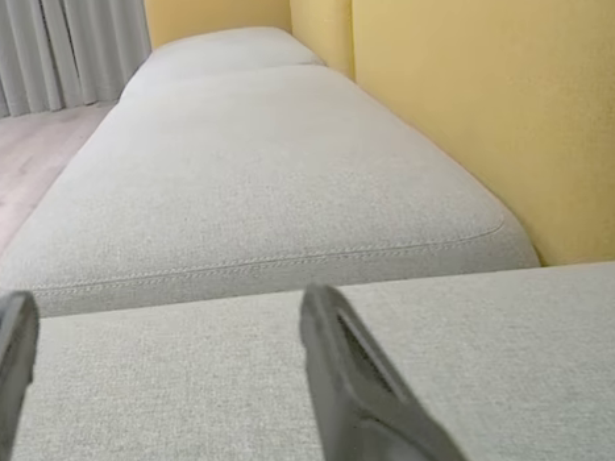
[request] How far off is the spot at pixel (4, 217) from the spot at pixel (229, 50)? Answer in cm. A rough figure will do. Return JSON.
[reply] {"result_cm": 87}
[request] Order the spot at pixel (613, 186) and the spot at pixel (4, 217) by distance to the camera: which is closest? Return JSON.
[reply] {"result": "spot at pixel (613, 186)"}
[request] farther from camera: the spot at pixel (269, 212) or the spot at pixel (229, 50)? Return JSON.
[reply] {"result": "spot at pixel (229, 50)"}
[request] Estimate the camera's range to the spot at pixel (548, 439). Answer in cm. A rough figure will do. Return JSON.
[reply] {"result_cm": 30}
[request] Let me know the depth of the spot at pixel (248, 441). Answer in cm. A rough figure will do. Return JSON.
[reply] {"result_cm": 30}
[request] Estimate depth: the spot at pixel (90, 69). Answer in cm. A rough figure will do. Return JSON.
[reply] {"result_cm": 356}
[request] how far between the spot at pixel (548, 439) and the spot at pixel (613, 186)
Answer in cm. A rough figure will do. Return JSON.
[reply] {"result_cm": 36}
